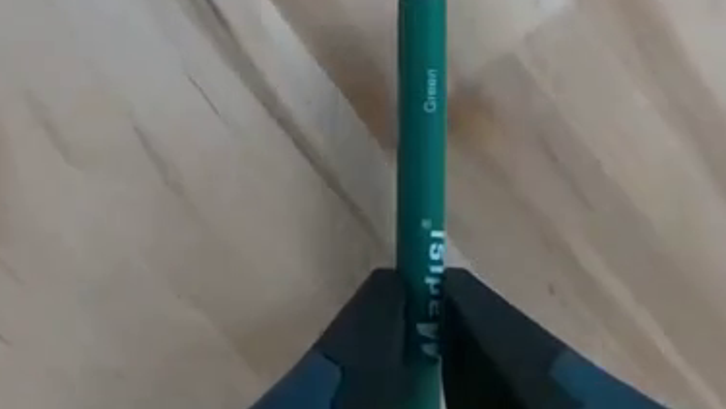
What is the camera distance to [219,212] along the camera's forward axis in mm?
115

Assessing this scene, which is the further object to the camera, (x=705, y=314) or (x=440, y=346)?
(x=705, y=314)

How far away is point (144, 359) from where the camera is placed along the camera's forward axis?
0.12 metres

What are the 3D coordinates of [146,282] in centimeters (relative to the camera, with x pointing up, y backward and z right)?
(-1.4, -11.6, -4.0)

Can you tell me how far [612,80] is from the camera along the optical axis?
11.3 centimetres

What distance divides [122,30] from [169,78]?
1.2 centimetres

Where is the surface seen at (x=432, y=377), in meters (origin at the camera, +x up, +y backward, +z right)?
(-0.028, -0.101, 0.011)

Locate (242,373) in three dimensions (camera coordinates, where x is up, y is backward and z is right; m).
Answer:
(-0.032, -0.119, -0.023)

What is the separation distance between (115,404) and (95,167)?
0.04 metres

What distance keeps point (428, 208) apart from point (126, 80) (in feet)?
0.19

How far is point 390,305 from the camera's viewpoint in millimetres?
90

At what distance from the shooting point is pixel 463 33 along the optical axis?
0.11 m

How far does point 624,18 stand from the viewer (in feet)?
0.36

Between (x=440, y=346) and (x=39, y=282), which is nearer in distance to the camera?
(x=440, y=346)

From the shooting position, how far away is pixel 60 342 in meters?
0.12

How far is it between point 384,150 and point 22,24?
2.68 inches

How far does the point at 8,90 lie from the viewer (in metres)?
0.11

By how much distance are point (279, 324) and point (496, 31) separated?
2.61 inches

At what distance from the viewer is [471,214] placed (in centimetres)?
11.6
